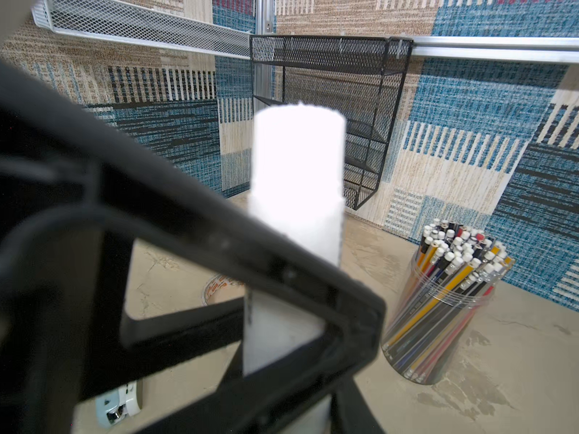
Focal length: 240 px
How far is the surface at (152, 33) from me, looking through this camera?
I'd estimate 44.1 centimeters.
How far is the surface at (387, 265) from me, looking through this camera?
I'd estimate 51.5 centimeters.
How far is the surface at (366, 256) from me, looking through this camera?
I'd estimate 53.4 centimeters.
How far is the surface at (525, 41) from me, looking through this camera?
I'd estimate 37.5 centimeters.
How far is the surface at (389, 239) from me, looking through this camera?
I'd estimate 60.1 centimeters.
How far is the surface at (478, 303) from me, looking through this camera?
I'd estimate 25.3 centimeters.
